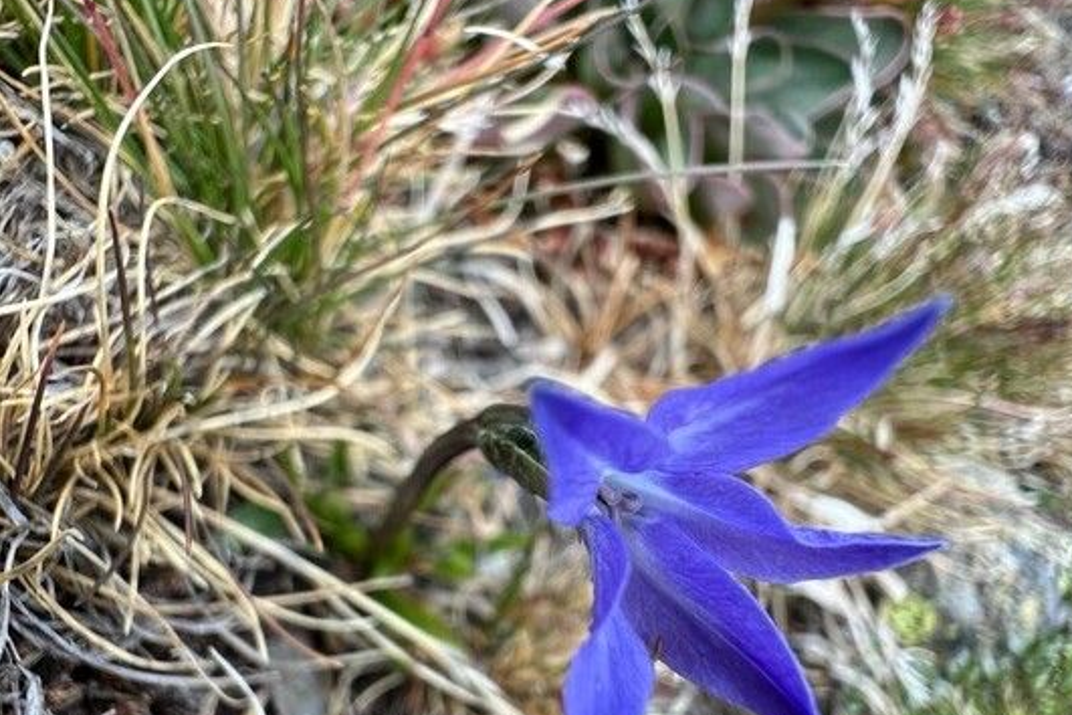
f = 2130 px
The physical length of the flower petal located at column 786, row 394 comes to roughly 0.01 metres.
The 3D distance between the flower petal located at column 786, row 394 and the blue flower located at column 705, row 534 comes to 0.01 metres.
